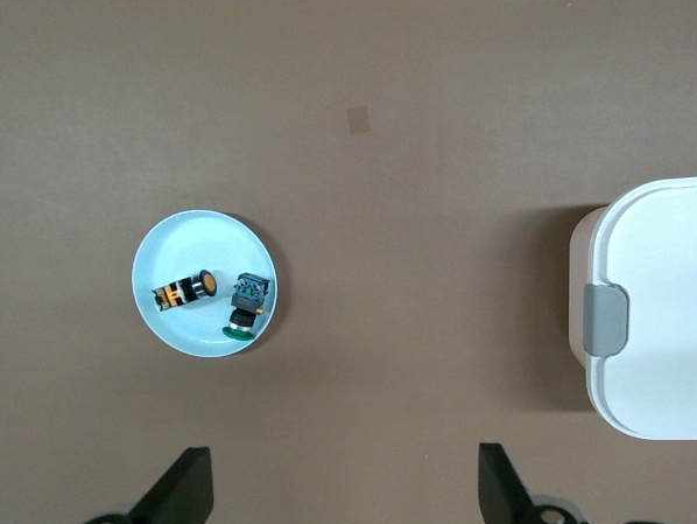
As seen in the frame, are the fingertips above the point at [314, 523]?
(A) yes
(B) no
A

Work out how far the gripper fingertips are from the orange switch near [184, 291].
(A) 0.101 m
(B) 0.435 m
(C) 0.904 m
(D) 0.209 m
B

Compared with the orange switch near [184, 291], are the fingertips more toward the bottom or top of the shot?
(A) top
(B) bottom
B

